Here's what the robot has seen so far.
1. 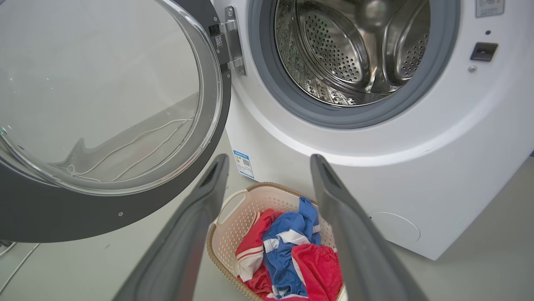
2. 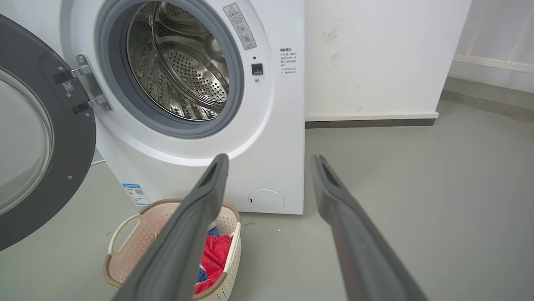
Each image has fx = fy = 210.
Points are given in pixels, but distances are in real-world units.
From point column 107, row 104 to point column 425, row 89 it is 49.8 inches.
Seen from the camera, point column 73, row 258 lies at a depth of 25.2 inches.
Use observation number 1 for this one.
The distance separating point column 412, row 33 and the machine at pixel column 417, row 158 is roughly 16.7 inches.
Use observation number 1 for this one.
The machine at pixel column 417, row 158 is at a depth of 13.9 inches.
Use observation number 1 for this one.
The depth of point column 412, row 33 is 22.1 inches.
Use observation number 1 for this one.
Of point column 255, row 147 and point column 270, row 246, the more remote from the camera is point column 255, row 147.
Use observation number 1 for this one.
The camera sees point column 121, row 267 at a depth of 22.9 inches.
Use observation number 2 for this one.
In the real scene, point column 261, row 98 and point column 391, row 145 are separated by 30.9 inches, point to point.
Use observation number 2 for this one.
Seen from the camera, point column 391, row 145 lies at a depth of 37.6 inches.
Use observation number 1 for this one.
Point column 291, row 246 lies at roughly 17.9 inches from the camera.
